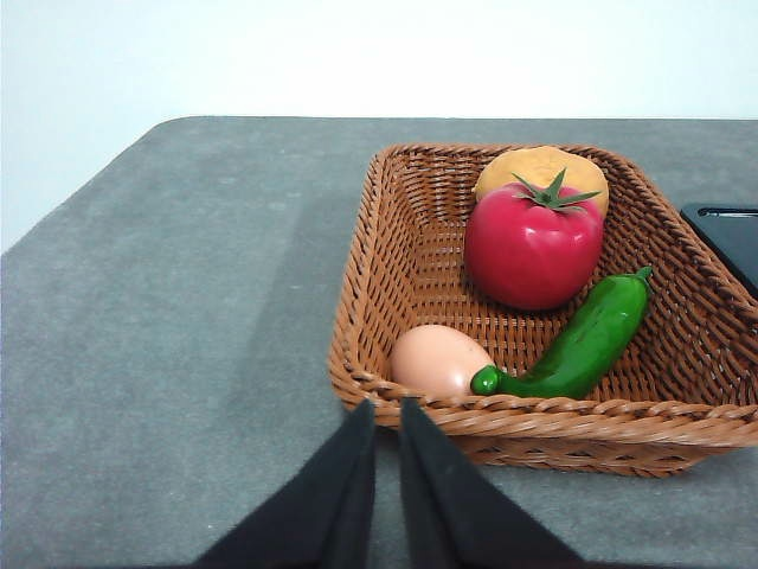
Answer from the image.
Which should a helper touch first if told to work through the objects from left to right in this photo, the green pepper at (583, 352) or the egg at (435, 360)?
[A] the green pepper
[B] the egg
B
With the origin at the egg at (435, 360) and x increasing to the right in the image, is the green pepper at (583, 352)'s x coordinate negative or positive?
[A] positive
[B] negative
A
If the goal is to get the tomato at (533, 245) nearer the photo's vertical midline, should I tap its right or left side?
[A] left
[B] right
B
Would nudging the tomato at (533, 245) a little to the left in the camera's view make the gap between the tomato at (533, 245) and the gripper larger or smaller?
[A] larger
[B] smaller
B
In a top-to-bottom list of what's in the photo, would the tomato at (533, 245) be placed after the green pepper at (583, 352)?
[A] no
[B] yes
A
If the gripper ignored the item closer to the image's top edge, which of the green pepper at (583, 352) or the tomato at (533, 245) would it pick?
[A] the tomato
[B] the green pepper
B
